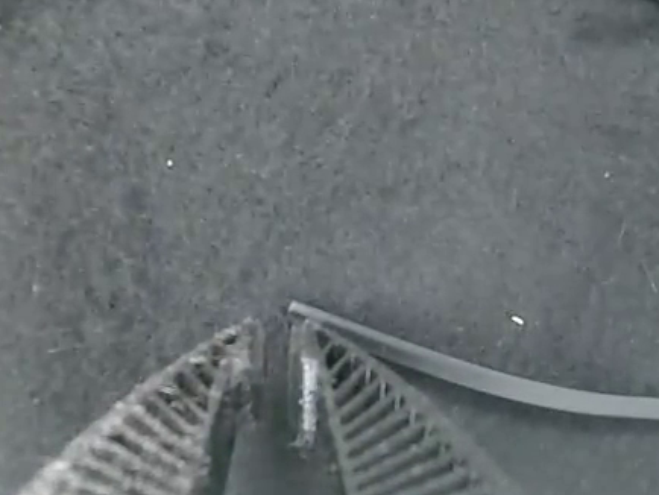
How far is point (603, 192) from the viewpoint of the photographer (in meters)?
0.163

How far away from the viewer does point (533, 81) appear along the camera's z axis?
6.36 inches

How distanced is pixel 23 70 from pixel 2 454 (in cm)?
7.9

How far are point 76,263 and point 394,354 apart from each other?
7.0 centimetres

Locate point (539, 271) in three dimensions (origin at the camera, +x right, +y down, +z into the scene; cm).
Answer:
(4.8, 0.5, 15.8)

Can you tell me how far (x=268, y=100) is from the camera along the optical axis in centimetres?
15.2

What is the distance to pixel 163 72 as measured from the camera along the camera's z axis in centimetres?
14.9

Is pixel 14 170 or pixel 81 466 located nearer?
pixel 81 466

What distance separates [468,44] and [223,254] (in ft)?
0.242

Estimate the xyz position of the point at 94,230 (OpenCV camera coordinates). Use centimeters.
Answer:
(-4.9, -0.4, 14.4)

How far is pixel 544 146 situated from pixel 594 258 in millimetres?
28

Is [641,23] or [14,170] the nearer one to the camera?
[14,170]

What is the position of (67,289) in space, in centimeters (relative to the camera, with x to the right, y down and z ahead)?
(-5.4, 0.9, 14.2)

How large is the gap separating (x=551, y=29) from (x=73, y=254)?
119mm

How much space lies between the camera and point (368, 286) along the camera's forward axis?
0.152 metres

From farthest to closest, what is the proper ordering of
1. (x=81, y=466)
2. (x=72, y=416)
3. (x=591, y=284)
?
(x=591, y=284)
(x=72, y=416)
(x=81, y=466)

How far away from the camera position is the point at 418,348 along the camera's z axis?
151 mm

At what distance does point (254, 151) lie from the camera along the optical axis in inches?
5.93

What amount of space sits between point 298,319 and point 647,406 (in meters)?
0.082

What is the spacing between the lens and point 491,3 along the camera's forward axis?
16.2 centimetres

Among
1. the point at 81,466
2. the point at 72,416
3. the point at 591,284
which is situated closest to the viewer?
the point at 81,466

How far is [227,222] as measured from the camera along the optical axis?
0.487ft
